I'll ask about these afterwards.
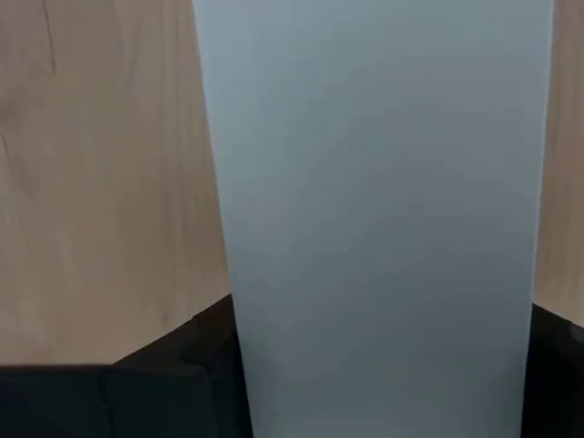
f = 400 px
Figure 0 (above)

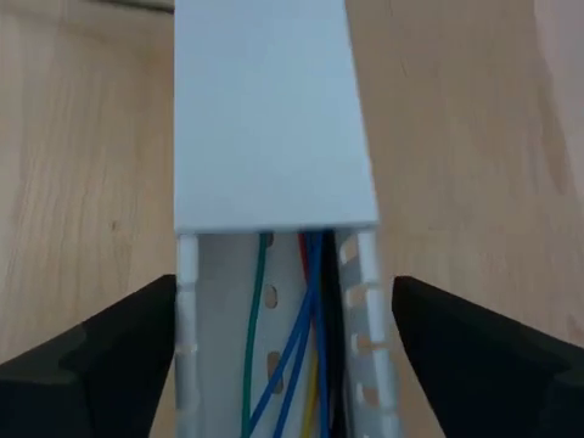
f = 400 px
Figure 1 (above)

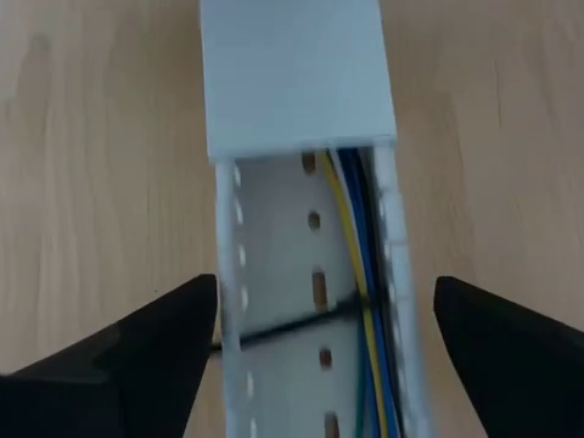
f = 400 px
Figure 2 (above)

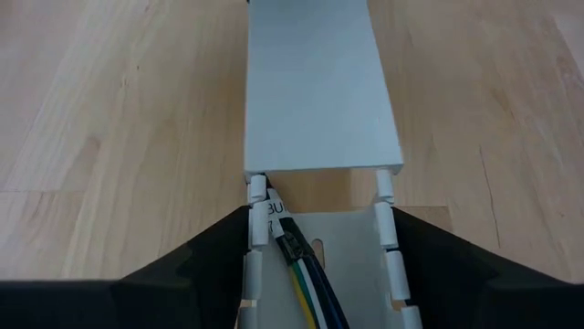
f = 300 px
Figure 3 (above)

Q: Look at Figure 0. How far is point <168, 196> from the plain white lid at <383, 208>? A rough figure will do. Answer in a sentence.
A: That's roughly 8 centimetres.
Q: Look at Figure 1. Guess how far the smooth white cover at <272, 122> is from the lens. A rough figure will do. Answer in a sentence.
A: Its depth is about 10 centimetres.
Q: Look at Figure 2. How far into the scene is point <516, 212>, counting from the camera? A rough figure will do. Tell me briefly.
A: 15 centimetres or so.
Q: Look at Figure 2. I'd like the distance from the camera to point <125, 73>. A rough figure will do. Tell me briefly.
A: Roughly 17 centimetres.
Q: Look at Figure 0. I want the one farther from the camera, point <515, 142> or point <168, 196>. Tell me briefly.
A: Point <168, 196>.
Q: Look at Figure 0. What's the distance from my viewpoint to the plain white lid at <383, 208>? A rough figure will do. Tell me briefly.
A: About 6 centimetres.
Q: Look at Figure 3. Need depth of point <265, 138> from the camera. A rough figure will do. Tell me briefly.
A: About 10 centimetres.
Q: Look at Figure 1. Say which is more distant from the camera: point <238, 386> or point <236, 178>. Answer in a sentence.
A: It's point <238, 386>.
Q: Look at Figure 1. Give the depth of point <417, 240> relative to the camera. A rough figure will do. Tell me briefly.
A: Roughly 15 centimetres.
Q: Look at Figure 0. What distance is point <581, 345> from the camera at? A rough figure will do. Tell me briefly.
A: Looks like 6 centimetres.
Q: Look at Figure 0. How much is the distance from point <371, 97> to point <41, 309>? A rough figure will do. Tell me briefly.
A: Somewhere around 13 centimetres.
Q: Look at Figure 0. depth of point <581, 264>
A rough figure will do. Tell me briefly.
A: Looks like 10 centimetres.
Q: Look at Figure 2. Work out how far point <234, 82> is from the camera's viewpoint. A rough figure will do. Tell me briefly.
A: Depth: 10 centimetres.
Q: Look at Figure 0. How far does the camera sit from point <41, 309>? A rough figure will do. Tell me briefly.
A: Depth: 13 centimetres.
